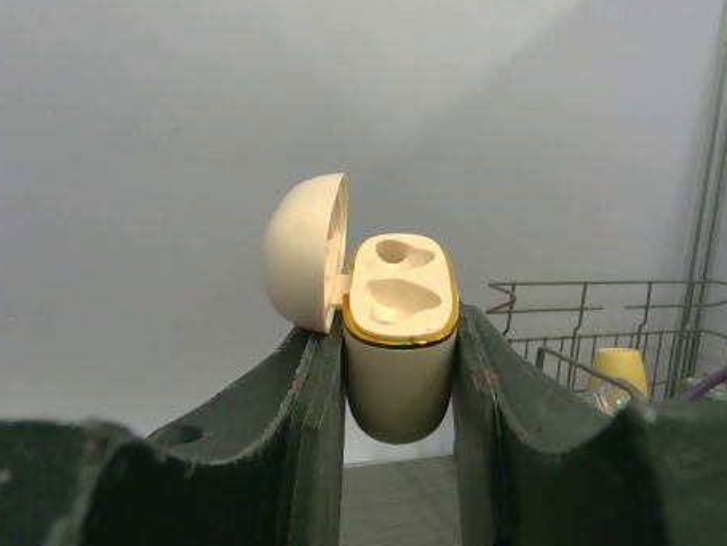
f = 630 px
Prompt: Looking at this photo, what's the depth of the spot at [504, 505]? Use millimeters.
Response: 68 mm

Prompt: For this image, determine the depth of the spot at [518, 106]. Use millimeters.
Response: 804 mm

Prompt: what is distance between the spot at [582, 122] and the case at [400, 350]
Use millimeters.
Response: 822 mm

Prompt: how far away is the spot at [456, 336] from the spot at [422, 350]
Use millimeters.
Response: 10 mm

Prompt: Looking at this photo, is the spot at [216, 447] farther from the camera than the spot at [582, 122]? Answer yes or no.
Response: no

